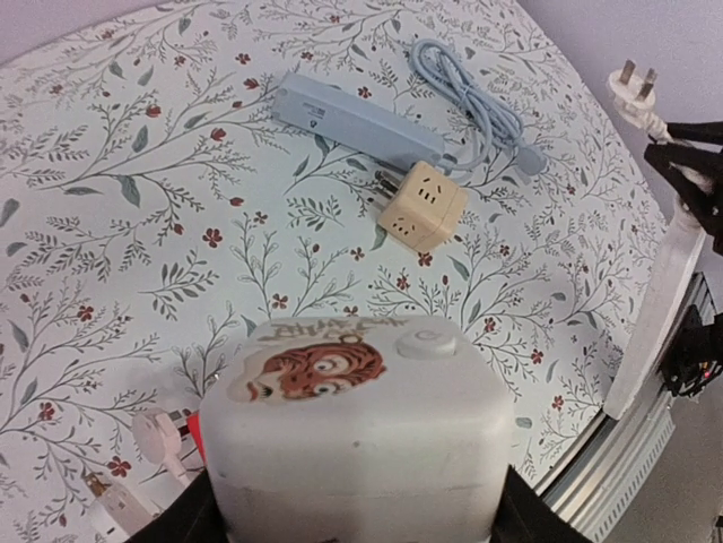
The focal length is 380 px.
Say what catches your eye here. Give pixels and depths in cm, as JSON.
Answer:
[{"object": "tiger-sticker socket", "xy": [356, 441], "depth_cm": 5.7}]

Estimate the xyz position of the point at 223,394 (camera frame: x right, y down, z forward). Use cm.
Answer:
(-2.4, 2.2, 6.2)

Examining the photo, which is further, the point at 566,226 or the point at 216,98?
the point at 566,226

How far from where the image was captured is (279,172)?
348 millimetres

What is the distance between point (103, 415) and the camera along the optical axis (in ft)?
0.798

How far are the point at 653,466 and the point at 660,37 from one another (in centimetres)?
72.7

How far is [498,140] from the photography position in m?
0.454

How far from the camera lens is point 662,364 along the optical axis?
46.2 cm

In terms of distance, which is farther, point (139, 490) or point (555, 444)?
point (555, 444)

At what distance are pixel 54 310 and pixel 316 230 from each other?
0.799ft

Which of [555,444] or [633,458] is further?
[633,458]

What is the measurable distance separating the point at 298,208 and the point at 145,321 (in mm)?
166

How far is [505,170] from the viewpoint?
44.3cm

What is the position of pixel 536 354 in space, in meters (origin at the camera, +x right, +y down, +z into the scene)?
(0.194, 0.097, 0.384)

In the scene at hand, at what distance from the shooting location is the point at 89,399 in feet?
0.797

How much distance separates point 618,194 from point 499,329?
1.204 feet

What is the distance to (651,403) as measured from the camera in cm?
43.1

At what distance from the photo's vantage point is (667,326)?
0.893 feet
